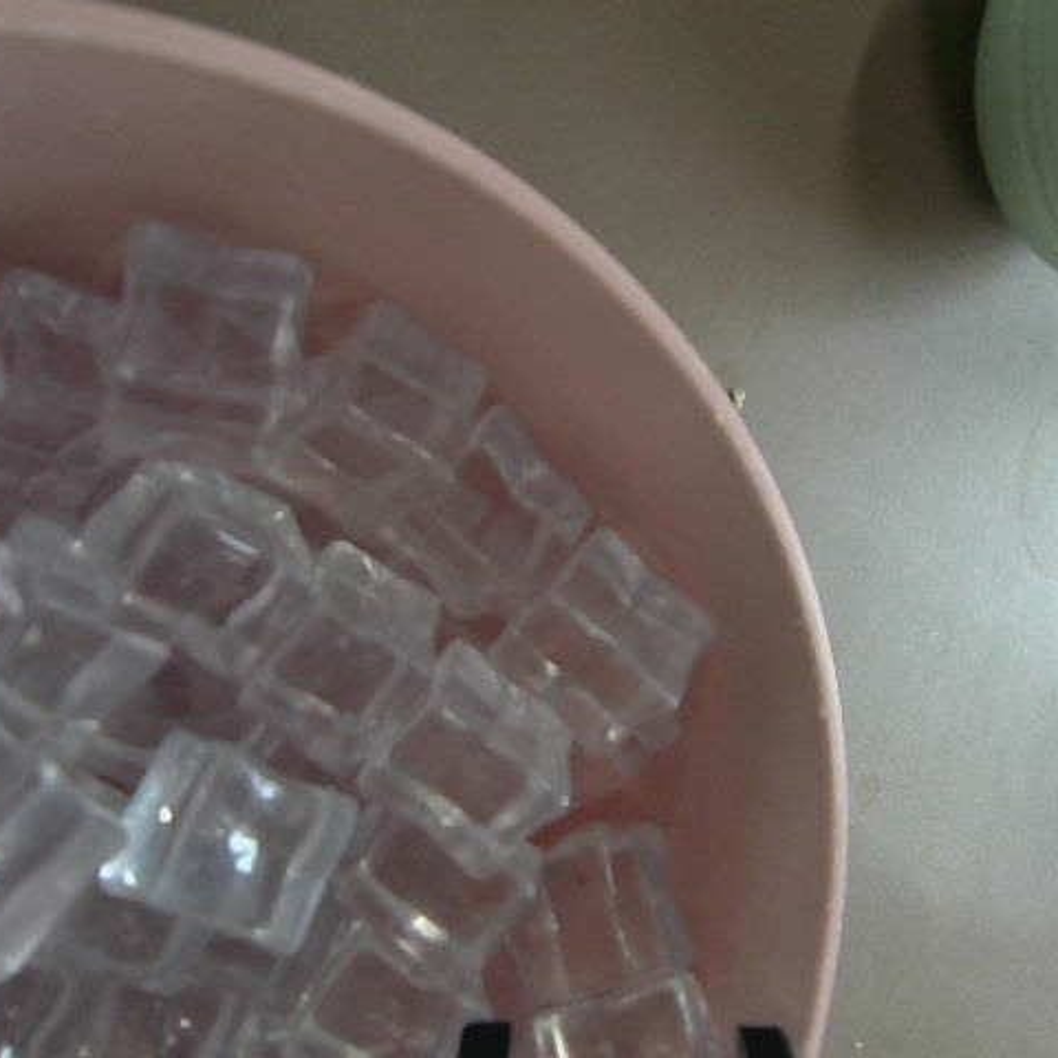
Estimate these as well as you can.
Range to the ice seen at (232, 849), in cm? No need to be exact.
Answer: Roughly 14 cm from the viewpoint.
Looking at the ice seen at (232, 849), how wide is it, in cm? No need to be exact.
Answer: Around 2 cm, I'd say.
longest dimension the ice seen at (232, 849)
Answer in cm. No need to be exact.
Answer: Roughly 3 cm.
